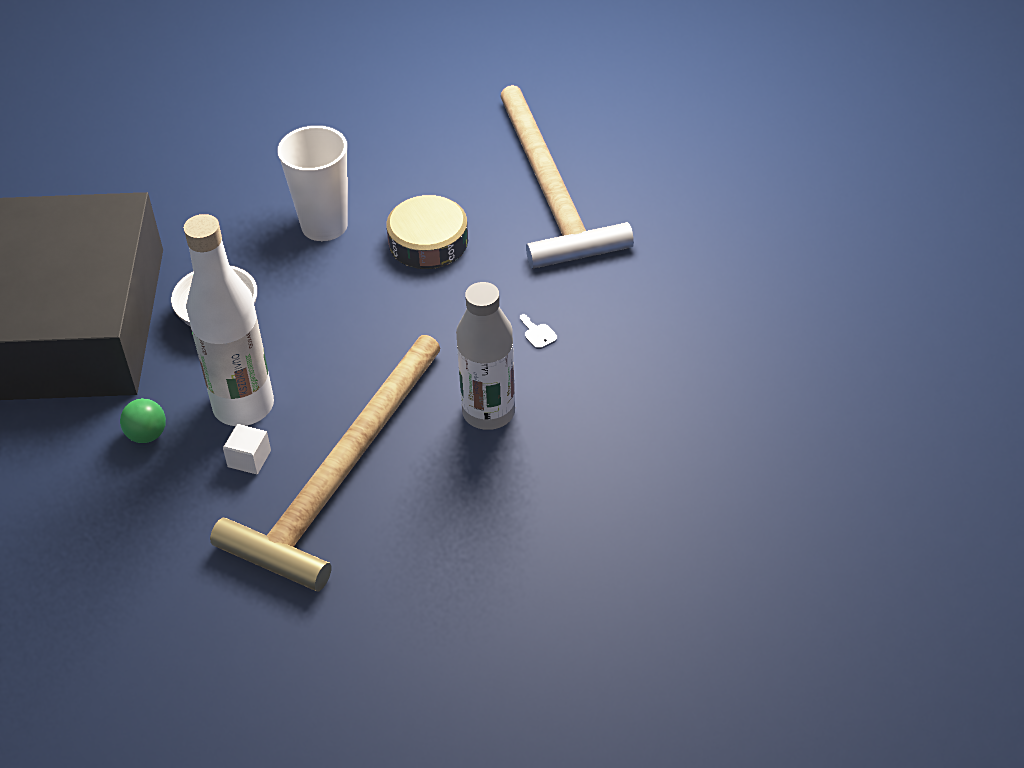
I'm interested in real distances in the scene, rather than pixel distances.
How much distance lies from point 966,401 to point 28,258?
925 millimetres

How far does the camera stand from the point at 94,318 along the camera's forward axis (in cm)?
145.9

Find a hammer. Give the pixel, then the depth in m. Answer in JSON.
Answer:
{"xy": [324, 482], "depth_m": 1.394}

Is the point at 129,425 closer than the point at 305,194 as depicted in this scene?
Yes

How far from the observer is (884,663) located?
1.281 metres

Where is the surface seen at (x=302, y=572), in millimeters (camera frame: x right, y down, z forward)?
(-181, 163, 1330)

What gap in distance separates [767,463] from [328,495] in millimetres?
406

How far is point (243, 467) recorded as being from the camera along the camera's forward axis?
1430 millimetres

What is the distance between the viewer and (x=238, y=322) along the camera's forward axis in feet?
4.519

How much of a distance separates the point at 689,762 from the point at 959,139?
2.787 feet

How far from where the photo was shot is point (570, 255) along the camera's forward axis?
1.599 m

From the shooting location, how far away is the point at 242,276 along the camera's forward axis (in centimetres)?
157.3

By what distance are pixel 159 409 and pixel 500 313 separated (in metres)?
0.340

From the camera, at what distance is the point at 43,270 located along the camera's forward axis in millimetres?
1505

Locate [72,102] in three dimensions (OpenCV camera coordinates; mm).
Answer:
(-520, -333, 1817)

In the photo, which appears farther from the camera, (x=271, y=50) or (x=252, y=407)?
(x=271, y=50)

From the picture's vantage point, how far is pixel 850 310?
155.6 cm

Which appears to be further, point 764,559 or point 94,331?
point 94,331
